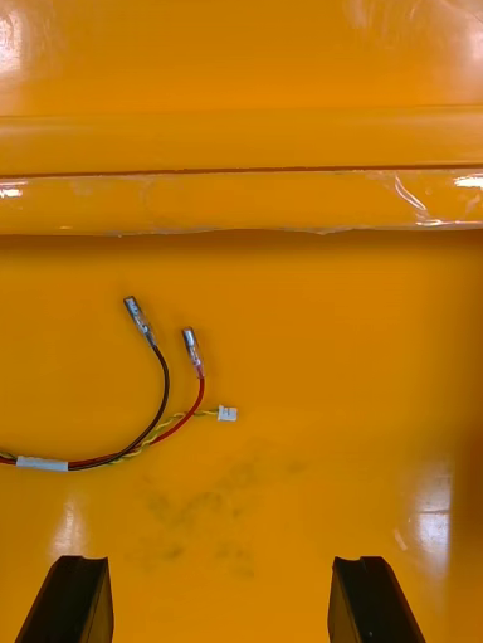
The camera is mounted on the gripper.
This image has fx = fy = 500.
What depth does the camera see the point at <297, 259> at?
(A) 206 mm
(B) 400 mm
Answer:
A
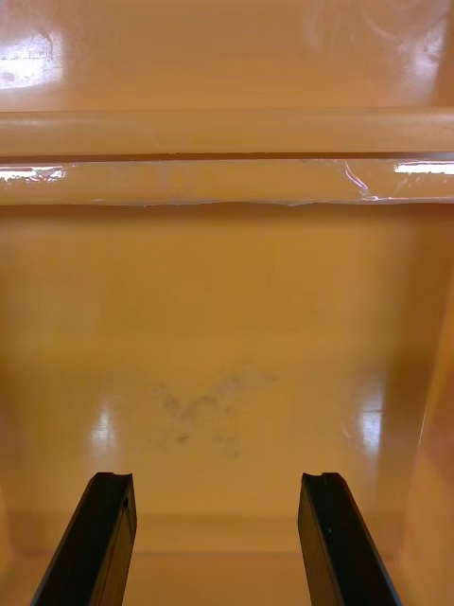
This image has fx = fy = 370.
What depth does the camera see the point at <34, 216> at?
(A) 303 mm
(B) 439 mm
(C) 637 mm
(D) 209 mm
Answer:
D
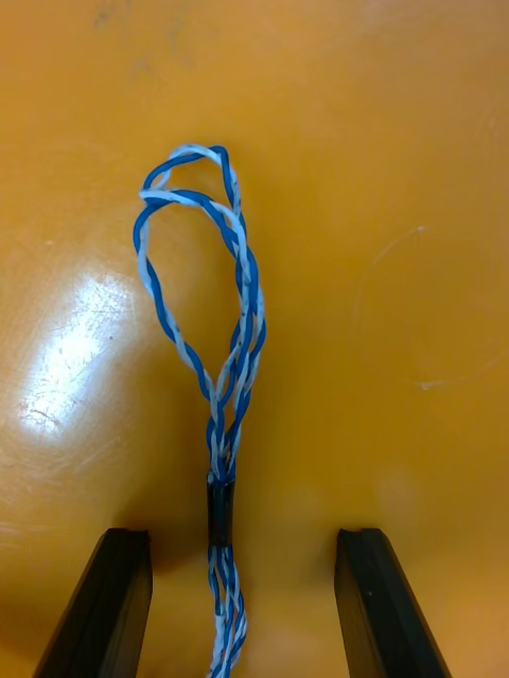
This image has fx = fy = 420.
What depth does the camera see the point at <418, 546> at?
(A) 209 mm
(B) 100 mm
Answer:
B
